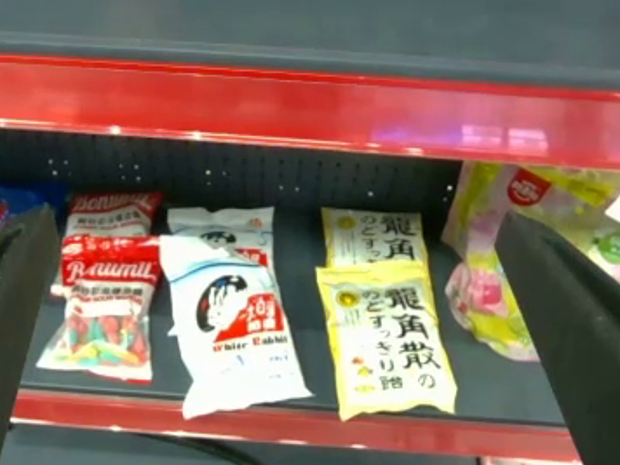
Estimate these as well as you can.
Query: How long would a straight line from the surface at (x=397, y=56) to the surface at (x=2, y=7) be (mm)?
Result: 224 mm
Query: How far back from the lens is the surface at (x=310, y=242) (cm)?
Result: 74.8 cm
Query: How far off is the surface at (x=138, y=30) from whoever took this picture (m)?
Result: 0.304 m
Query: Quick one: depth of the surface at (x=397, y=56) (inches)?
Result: 12.1 in
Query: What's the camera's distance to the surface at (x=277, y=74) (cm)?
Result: 30.2 cm
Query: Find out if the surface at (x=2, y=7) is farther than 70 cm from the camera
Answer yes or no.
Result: no
